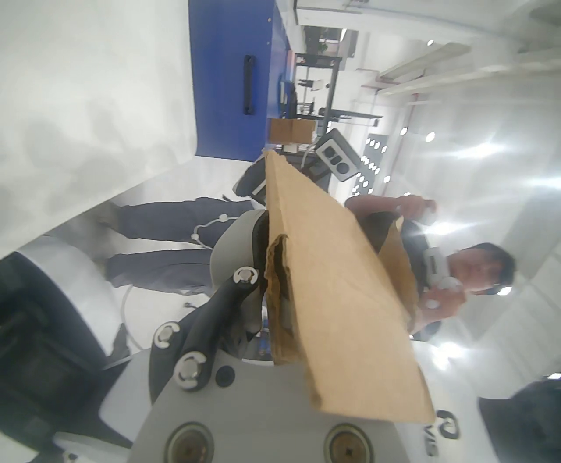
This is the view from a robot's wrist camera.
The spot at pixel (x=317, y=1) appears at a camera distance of four hundred centimetres.
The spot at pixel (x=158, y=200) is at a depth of one hundred forty-six centimetres.
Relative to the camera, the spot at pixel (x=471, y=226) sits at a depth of four hundred thirty-six centimetres.
